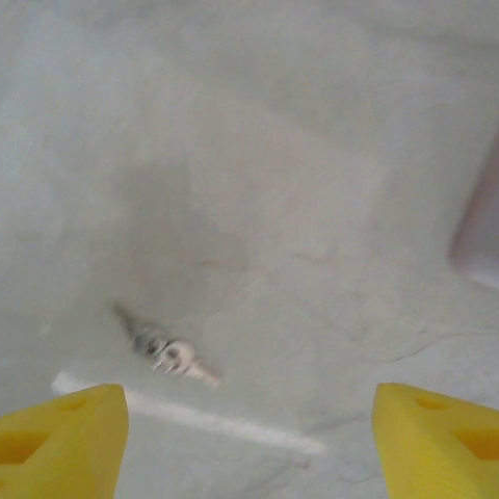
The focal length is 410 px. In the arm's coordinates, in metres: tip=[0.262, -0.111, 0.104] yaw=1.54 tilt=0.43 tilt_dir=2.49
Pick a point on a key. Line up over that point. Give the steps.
Key: at (167, 355)
Going straight down, the gripper lands at: (196, 310)
Offset right in the picture ≈ -0.012 m
Offset up in the picture ≈ -0.018 m
Picture right, in the arm's axes = (cos(yaw), sin(yaw)) = (cos(1.54), sin(1.54)) = (0.031, 1.000)
Picture up, in the arm's axes = (-sin(yaw), cos(yaw)) = (-1.000, 0.031)
Move = offset right × picture right + offset up × picture up = -0.012 × (0.031, 1.000) + (-0.018) × (-1.000, 0.031) = (0.018, -0.013) m
New position = tip + move = (0.262, -0.111) + (0.018, -0.013) = (0.280, -0.124) m
Distance to move = √(0.018² + (-0.013)²) = 0.022 m
Lined up to begin with (within 0.02 m)? 0.022 ≥ 0.02, so no
